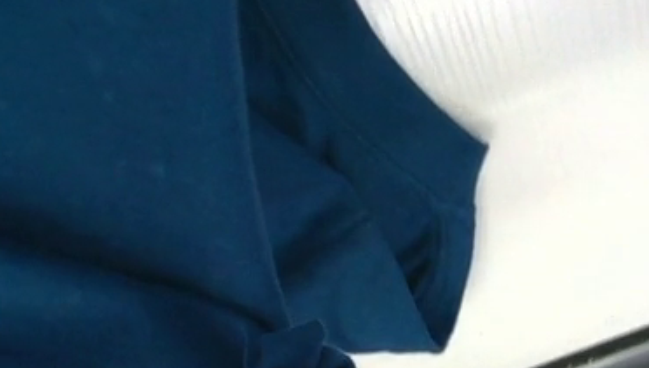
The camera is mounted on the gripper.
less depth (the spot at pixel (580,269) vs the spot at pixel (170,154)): The spot at pixel (170,154)
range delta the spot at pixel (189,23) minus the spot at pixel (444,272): -71 mm
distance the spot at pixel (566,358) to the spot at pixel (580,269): 56 mm
